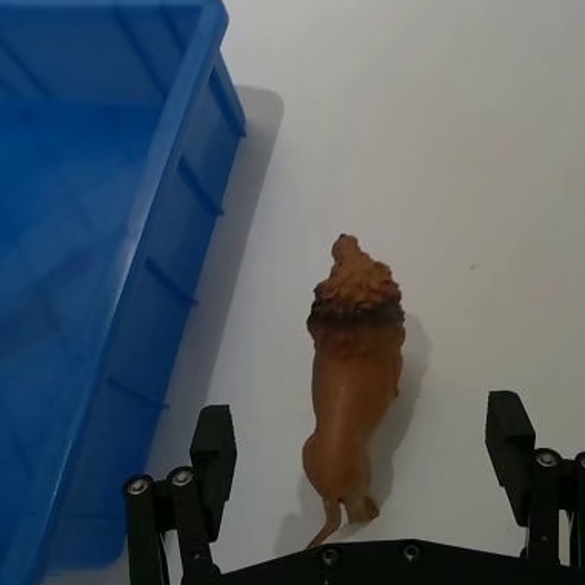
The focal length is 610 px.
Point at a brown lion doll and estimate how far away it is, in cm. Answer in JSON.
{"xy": [353, 356], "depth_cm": 20.2}
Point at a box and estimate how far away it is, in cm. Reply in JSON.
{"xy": [183, 217], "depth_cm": 26.1}
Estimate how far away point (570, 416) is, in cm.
23.6
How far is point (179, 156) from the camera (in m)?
0.233
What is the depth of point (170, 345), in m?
0.259
